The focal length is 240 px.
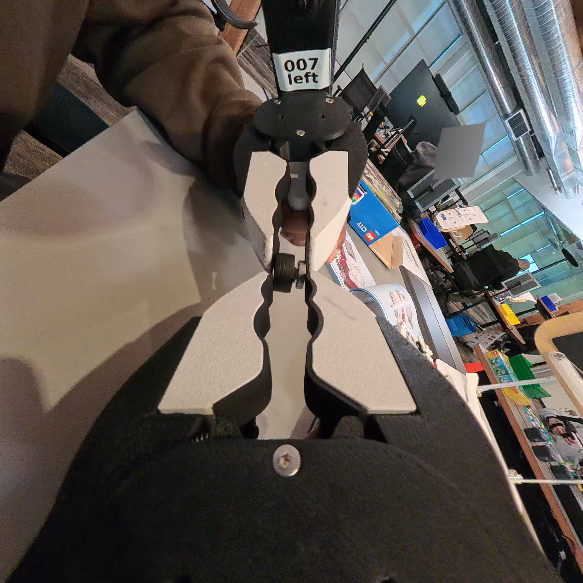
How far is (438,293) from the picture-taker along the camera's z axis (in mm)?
4223

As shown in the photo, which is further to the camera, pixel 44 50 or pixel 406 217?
pixel 406 217

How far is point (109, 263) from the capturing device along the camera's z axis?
169 millimetres

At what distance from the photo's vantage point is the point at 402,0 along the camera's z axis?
4285 millimetres

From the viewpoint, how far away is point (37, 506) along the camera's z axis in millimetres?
103

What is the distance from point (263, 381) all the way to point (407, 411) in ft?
0.129

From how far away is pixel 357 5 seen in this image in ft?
14.121

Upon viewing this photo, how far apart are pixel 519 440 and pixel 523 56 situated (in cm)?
541.2

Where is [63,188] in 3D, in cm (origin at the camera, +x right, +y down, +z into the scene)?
(-16.1, -7.3, 17.2)

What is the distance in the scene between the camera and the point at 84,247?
16.3 cm

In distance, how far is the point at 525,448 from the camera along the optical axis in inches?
46.24

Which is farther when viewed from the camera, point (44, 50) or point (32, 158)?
point (32, 158)

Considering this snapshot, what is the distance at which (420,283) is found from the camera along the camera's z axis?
67.7 centimetres

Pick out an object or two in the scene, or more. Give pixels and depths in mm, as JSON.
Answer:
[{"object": "blue box", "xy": [372, 217], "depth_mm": 500}, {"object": "wheel", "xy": [284, 271], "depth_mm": 140}]

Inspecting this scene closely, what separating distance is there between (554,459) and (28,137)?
8.388 feet

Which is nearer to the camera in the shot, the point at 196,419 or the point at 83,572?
the point at 83,572

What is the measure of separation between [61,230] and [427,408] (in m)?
0.220

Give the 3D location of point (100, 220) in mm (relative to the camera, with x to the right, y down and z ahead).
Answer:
(-140, -52, 179)
